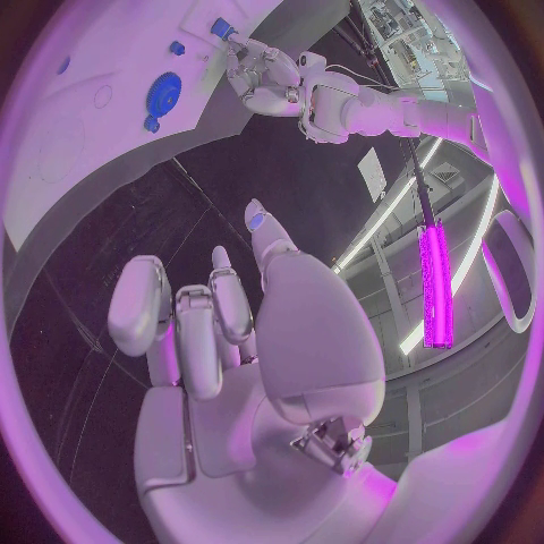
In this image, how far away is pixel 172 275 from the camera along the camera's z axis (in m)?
0.641

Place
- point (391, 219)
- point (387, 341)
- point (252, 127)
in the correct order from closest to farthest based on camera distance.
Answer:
point (252, 127), point (387, 341), point (391, 219)

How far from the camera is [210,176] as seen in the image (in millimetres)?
808

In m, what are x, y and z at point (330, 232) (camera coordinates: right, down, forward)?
(0.471, -0.230, 1.076)

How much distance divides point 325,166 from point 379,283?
2258mm

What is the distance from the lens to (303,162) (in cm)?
87.1

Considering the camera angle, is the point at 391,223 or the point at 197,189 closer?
the point at 197,189

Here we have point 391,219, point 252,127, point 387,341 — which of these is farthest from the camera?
point 391,219

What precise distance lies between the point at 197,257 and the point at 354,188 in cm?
113.5

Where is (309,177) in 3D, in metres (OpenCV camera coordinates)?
(0.280, -0.495, 0.913)

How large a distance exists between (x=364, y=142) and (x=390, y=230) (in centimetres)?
239.6

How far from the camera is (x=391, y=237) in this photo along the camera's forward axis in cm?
243.9

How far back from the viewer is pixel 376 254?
2.296 m

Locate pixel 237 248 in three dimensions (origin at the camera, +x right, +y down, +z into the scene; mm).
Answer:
(-189, -113, 949)

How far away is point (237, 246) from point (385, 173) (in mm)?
1317

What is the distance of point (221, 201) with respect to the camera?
87.5 centimetres

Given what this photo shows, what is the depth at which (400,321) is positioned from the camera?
159.4 centimetres

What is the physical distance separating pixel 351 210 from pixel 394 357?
2.046 metres

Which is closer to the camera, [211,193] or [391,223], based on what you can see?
[211,193]

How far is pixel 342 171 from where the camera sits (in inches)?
36.57

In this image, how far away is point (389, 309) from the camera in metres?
2.092

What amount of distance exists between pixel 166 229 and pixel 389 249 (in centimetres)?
329.8

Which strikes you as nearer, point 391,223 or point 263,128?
point 263,128
